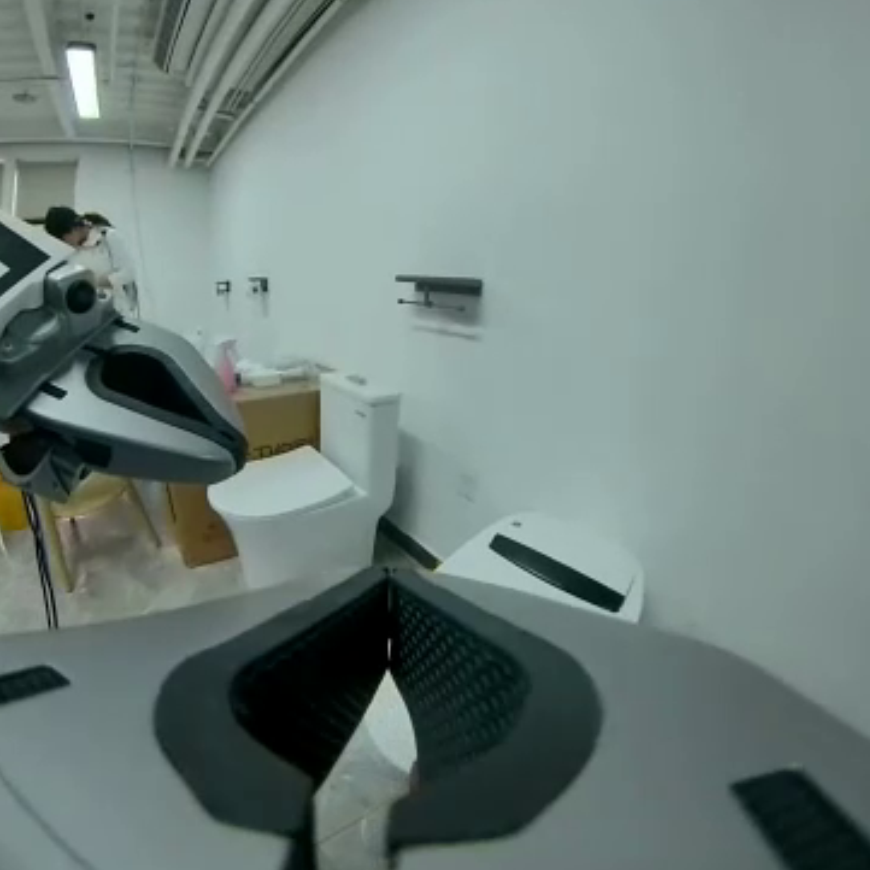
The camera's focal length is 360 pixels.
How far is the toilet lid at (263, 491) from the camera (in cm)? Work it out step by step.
Actual size ~ 42.6 cm
Endpoints: (214, 507), (336, 468)
Apparent size = sqrt((336 - 214)**2 + (507 - 468)**2) = 128 px
Depth = focal length * actual size / apparent size = 360 * 42.6 / 128 = 119.8 cm
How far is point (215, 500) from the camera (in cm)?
104.3
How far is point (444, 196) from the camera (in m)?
1.109
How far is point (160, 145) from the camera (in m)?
3.461
